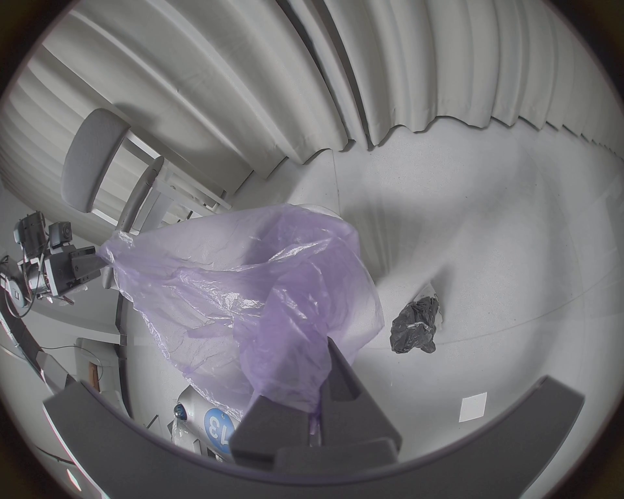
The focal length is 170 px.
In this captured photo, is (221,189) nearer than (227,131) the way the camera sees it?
No

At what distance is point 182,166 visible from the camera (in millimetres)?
587

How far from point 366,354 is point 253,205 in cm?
72.7

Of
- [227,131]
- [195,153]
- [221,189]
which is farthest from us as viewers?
[221,189]

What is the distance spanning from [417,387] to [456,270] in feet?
0.992

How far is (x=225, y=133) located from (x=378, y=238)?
65.8 centimetres

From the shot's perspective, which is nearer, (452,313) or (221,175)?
(452,313)

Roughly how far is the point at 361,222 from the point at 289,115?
45.2 centimetres

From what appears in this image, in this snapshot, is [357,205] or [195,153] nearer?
[357,205]

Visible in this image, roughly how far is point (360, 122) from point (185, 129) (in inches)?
26.96

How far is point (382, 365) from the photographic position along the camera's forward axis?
1.123ft

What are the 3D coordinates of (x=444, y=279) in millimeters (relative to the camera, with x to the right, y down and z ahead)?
(331, 74, 346)

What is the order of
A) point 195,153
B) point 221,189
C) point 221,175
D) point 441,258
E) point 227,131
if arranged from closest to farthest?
point 441,258
point 227,131
point 195,153
point 221,175
point 221,189

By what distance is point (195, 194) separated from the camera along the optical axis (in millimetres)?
726

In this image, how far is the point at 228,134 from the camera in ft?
1.716

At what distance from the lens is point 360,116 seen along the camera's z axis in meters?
0.450

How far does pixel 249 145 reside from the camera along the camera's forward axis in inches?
23.74

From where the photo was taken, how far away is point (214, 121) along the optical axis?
1.501ft

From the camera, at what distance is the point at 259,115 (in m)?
0.517

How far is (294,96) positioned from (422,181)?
0.498 meters

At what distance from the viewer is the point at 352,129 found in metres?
0.503

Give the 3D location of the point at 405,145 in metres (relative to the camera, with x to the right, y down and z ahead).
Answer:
(0.348, -0.387, 0.509)

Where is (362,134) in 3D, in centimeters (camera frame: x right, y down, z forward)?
(17.7, -40.0, 49.6)
